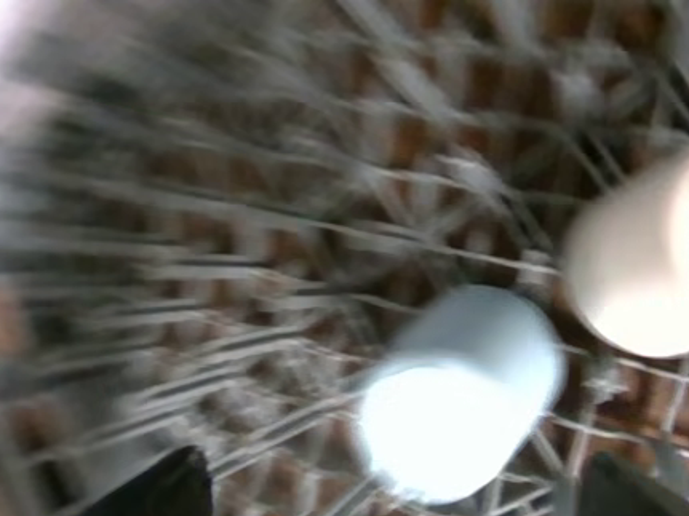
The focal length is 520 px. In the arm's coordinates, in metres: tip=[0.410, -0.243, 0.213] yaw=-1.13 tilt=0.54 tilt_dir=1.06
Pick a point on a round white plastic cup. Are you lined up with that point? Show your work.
Round white plastic cup: pixel (465, 384)
Going straight down, the gripper lands at: (482, 389)
Error right in the picture: about -0.005 m
Error up in the picture: about 0.001 m
Picture right, in the arm's axes = (cos(yaw), sin(yaw)) = (cos(-1.13), sin(-1.13)) = (0.427, -0.904)
Picture up, in the arm's axes = (-sin(yaw), cos(yaw)) = (0.904, 0.427)
Move = error right * picture right + error up * picture up = -0.005 * (0.427, -0.904) + 0.001 * (0.904, 0.427) = (-0.001, 0.005) m
Target = tip + move = (0.410, -0.243) + (-0.001, 0.005) = (0.409, -0.238) m
Distance to move = sqrt((-0.001)^2 + 0.005^2) = 0.005 m
Lined up (within 0.02 m)? 0.005 < 0.02, so yes
